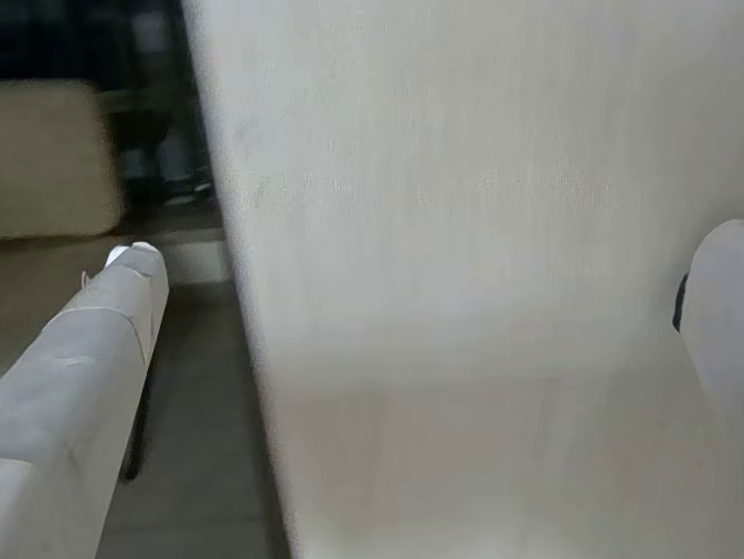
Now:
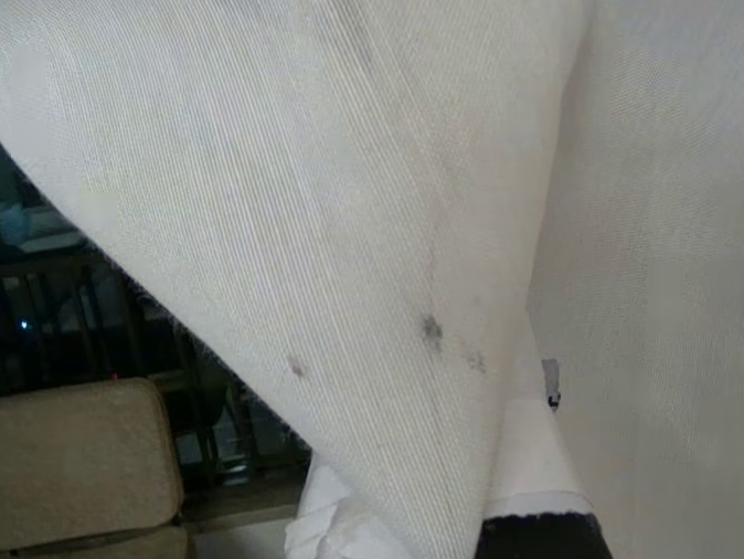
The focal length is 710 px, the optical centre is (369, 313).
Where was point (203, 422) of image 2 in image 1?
[149, 140]
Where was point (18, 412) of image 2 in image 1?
out of view
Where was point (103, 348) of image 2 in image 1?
[39, 45]
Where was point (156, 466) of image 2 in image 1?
[95, 177]
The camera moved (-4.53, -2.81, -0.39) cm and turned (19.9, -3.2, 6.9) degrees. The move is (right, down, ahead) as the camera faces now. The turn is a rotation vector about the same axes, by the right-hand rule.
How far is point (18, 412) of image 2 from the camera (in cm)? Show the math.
Match in image 1: out of view, so can't triangulate
Estimated depth ≈ 183.4 cm
